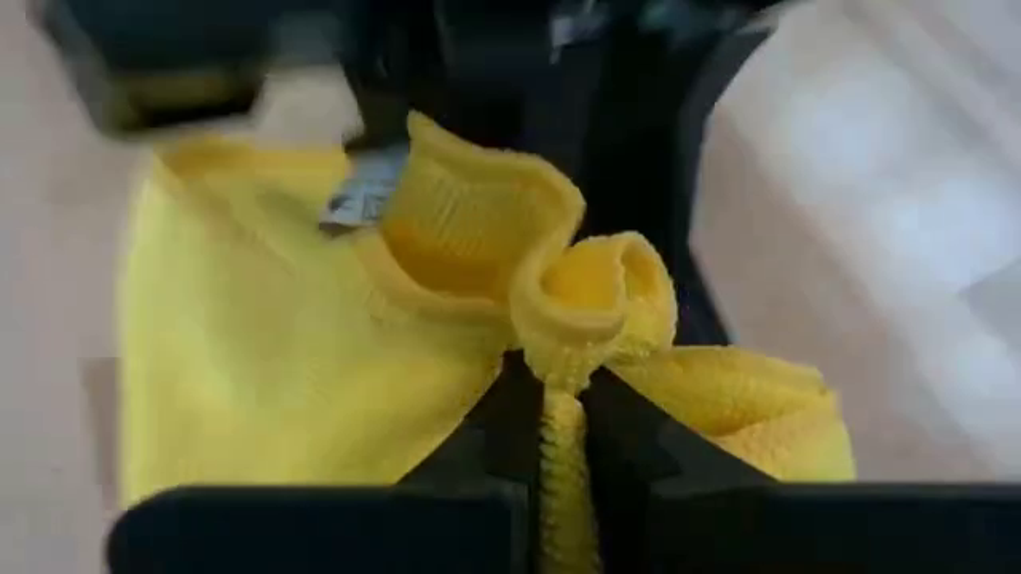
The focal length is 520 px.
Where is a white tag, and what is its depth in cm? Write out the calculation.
Position in the image: (377, 166)
Edge pixels: (347, 225), (385, 148)
Size in the image = √((385 − 347)² + (225 − 148)²) = 86 px
Physical size ≈ 2.0 cm
Distance from the camera = focal length × physical size / size in the image = 520 × 2.0 / 86 = 12.1 cm
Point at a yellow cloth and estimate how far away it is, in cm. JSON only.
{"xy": [313, 343], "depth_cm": 11.4}
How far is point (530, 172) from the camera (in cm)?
10.7
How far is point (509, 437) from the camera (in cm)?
6.8
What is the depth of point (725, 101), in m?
0.208
